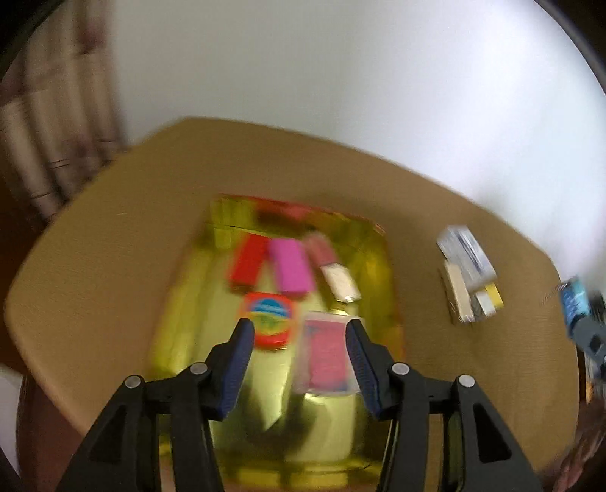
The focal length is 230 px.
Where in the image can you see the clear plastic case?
(327, 351)

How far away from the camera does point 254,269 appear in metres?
0.227

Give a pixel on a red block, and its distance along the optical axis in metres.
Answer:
(248,265), 0.228 metres

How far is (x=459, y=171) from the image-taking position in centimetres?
42.6

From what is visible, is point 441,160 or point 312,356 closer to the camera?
point 312,356

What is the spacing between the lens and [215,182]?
320mm

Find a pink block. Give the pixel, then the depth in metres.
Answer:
(292,270), 0.229 metres

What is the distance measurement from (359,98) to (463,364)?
0.531 metres

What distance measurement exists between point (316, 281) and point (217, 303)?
105 millimetres

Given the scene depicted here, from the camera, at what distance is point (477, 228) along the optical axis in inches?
15.70

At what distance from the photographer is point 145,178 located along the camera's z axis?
1.002ft

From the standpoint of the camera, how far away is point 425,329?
23.7 centimetres

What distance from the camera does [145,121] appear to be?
0.529 metres

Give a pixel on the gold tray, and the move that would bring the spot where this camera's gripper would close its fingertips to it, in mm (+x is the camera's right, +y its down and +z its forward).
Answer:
(182, 302), offset (-115, 8, 72)

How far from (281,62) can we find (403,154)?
0.356 m

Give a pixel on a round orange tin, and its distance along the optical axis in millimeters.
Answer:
[270,319], 189 millimeters

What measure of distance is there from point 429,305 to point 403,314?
4.5 centimetres

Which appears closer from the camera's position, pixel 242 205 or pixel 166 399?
pixel 166 399

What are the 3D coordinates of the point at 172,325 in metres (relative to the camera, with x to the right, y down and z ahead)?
(-0.121, 0.062, 0.187)

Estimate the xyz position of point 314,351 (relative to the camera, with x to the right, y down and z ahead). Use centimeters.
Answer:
(1.0, 7.5, 17.8)

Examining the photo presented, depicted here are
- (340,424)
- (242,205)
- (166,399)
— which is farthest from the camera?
(242,205)

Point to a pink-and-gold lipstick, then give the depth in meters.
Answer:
(334,270), 0.229 meters

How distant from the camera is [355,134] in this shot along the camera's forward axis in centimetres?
48.5
